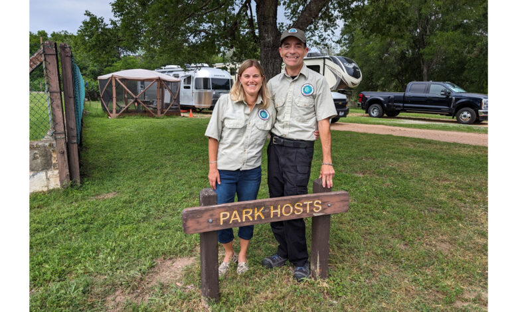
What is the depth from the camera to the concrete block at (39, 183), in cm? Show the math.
Opposite edges: (38, 171), (38, 191)
Physical size across the view ≈ 27.6 cm
Size in the image = 191 − 171 = 20 px
Focal length ≈ 320 px
Depth = focal length × physical size / size in the image = 320 × 27.6 / 20 = 441.6 cm
